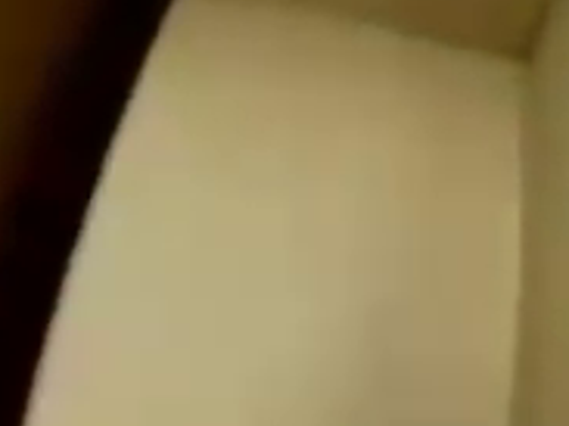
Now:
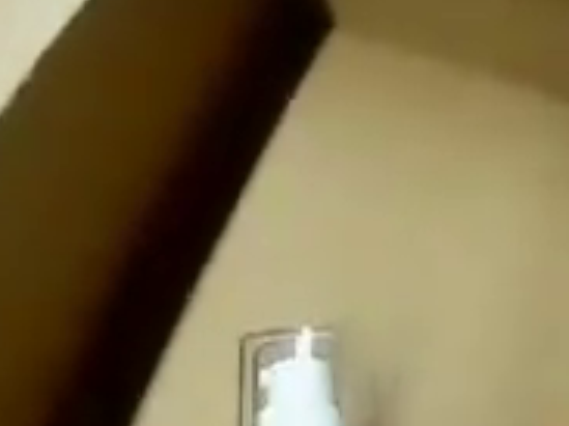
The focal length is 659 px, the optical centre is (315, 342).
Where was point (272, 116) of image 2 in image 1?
[119, 93]
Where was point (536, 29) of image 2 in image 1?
out of view
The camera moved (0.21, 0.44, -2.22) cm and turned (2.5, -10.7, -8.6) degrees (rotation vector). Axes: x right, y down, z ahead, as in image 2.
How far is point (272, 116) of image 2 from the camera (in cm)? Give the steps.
Match in image 1: (119, 93)
Lens distortion: too large to triangulate
Depth ≈ 21.7 cm
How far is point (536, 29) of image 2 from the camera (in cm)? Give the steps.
Match in image 1: out of view, so can't triangulate
Depth ≈ 19.9 cm
